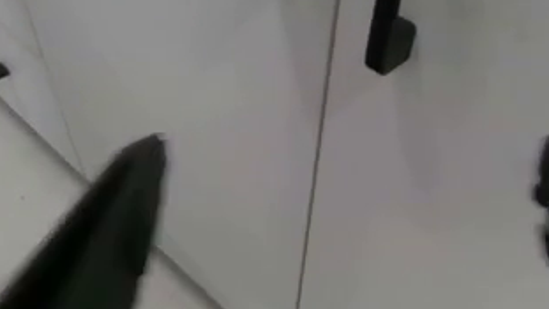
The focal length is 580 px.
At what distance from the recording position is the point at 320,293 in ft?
1.612

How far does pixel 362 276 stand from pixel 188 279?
1.447 feet

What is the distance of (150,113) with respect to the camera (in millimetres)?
554

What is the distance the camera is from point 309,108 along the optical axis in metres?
0.353

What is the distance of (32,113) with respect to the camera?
2.964 feet

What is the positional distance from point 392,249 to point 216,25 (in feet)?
0.610

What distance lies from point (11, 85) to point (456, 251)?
2.569 feet

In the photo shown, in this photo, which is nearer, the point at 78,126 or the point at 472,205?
the point at 472,205

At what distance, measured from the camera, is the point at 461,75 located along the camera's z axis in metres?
0.248

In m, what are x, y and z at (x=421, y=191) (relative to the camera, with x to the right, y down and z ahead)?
(0.081, 0.021, 0.313)

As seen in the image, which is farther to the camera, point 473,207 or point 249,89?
point 249,89

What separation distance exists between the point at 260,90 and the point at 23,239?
0.611 m

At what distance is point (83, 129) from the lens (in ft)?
2.511

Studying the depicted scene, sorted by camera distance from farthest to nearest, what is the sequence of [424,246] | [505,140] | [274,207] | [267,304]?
1. [267,304]
2. [274,207]
3. [424,246]
4. [505,140]

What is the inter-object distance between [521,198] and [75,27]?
47.2 centimetres

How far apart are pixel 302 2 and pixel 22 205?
724mm

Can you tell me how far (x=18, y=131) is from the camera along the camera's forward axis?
3.213ft

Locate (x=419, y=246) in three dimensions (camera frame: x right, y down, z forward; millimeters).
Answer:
(88, 56, 342)

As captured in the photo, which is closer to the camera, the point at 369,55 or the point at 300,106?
the point at 369,55

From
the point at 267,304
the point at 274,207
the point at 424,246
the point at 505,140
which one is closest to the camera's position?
the point at 505,140

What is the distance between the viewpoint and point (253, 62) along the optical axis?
1.222ft

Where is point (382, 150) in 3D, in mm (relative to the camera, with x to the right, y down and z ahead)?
(60, -2, 319)

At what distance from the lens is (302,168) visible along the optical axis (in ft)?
1.301
